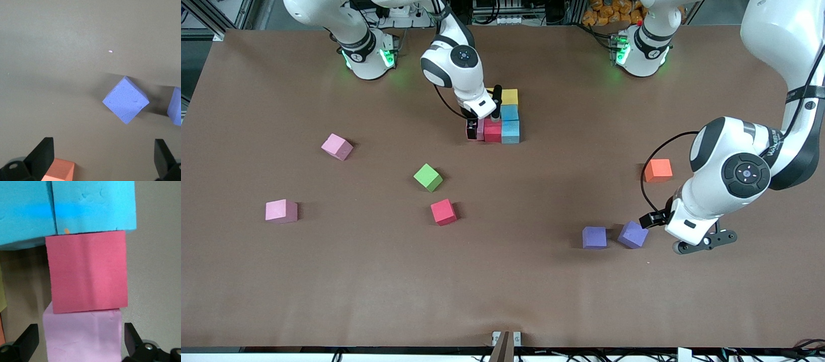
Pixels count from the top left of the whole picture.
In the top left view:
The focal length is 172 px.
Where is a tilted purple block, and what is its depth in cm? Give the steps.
Location: (125, 100)
Endpoints: (113, 88), (138, 112)
Size in pixels = √((138 − 113)² + (112 − 88)²) = 35 px
True size ≈ 6.2 cm
Depth = focal length × true size / size in pixels = 172 × 6.2 / 35 = 30.5 cm
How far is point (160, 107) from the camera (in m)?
0.36
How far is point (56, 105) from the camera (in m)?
0.38
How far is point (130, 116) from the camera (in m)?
0.31
